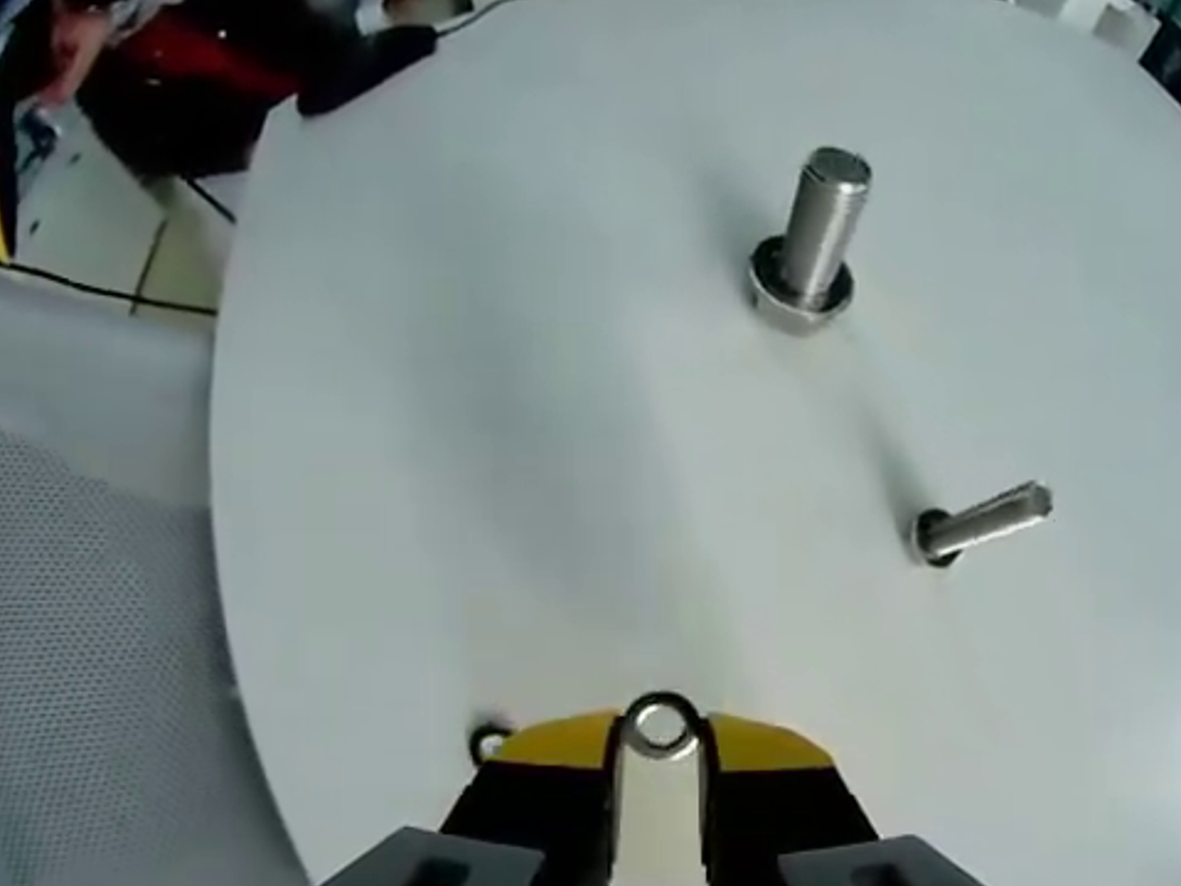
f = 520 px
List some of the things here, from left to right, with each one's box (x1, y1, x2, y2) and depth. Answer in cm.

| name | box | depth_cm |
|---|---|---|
| silver metal bolt | [750, 148, 871, 335] | 14.7 |
| silver metal bolt | [913, 482, 1053, 566] | 13.6 |

